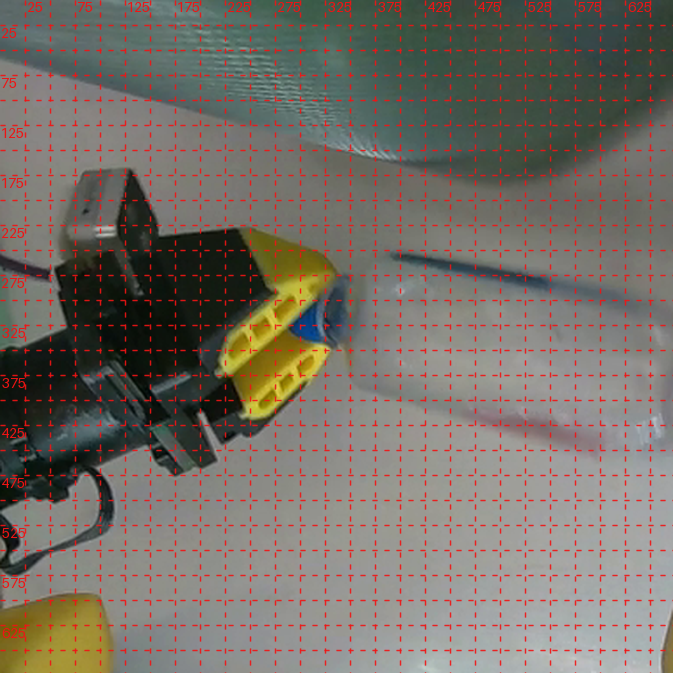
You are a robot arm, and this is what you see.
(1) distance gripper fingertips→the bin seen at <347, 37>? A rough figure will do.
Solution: About 13 cm straight-line.
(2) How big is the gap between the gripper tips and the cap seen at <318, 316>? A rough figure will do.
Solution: Close to 21 cm.
